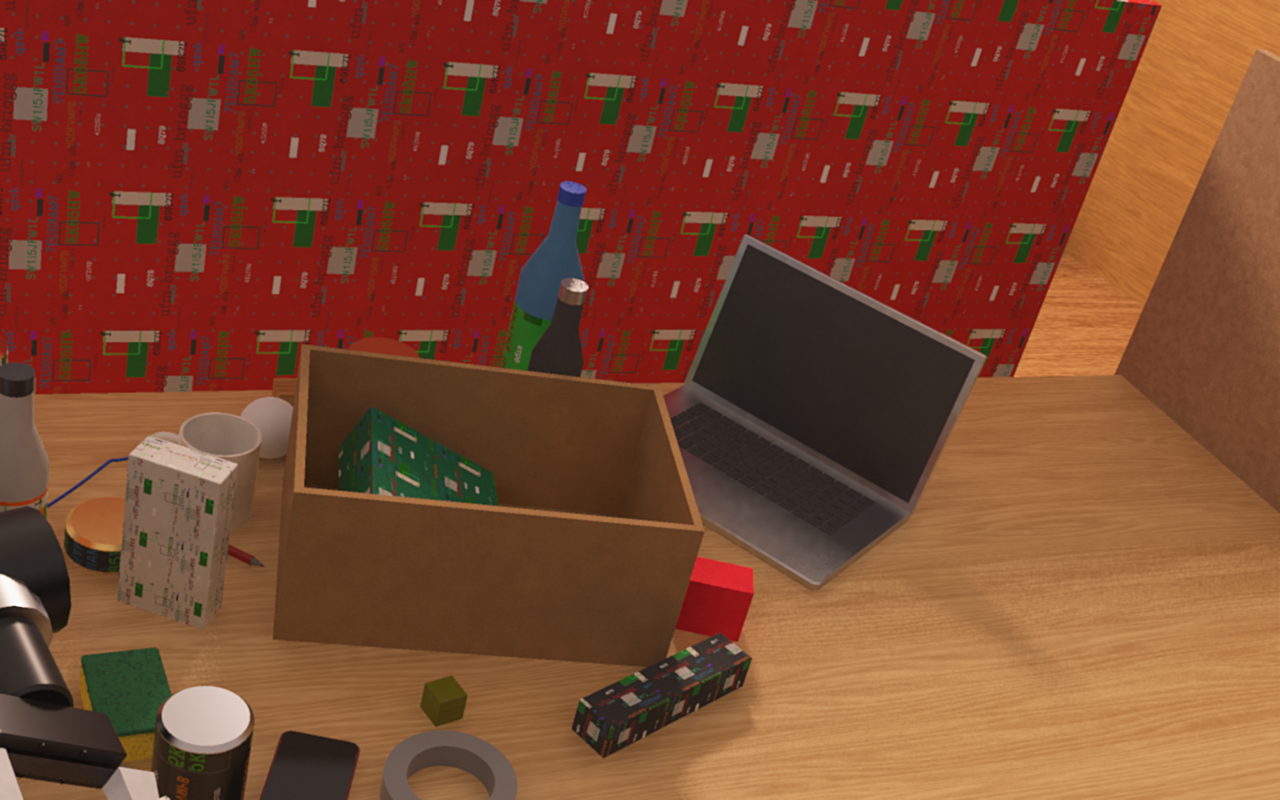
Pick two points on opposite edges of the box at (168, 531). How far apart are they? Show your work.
Actual size ≈ 9.5 cm
Endpoints: (123, 526), (228, 538)
Size in pixels = √((228 - 123)² + (538 - 526)²) = 106 px
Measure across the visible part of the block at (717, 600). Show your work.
Actual size ≈ 7.7 cm
Endpoints: (707, 635), (729, 563)
Size in pixels = √((729 - 707)² + (635 - 563)²) = 75 px
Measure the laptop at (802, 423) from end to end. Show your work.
Actual size ≈ 34.2 cm
Endpoints: (691, 367), (926, 486)
Size in pixels = √((926 - 691)² + (486 - 367)²) = 263 px
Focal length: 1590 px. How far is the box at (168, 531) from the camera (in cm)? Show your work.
Distance = focal length · actual size / size in pixels = 1590 · 9.5 / 106 = 142.5 cm
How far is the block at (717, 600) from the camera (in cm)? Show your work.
Distance = focal length · actual size / size in pixels = 1590 · 7.7 / 75 = 163.2 cm
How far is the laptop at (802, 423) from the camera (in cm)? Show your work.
Distance = focal length · actual size / size in pixels = 1590 · 34.2 / 263 = 206.8 cm
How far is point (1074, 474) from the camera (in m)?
2.116
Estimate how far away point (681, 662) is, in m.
1.534
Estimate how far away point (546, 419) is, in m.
1.703
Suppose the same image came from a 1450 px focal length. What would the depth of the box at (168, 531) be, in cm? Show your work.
Distance = focal length · actual size / size in pixels = 1450 · 9.5 / 106 = 130.0 cm
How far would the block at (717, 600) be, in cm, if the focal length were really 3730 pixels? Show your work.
Distance = focal length · actual size / size in pixels = 3730 · 7.7 / 75 = 382.9 cm
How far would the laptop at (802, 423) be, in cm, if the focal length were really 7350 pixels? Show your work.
Distance = focal length · actual size / size in pixels = 7350 · 34.2 / 263 = 955.8 cm
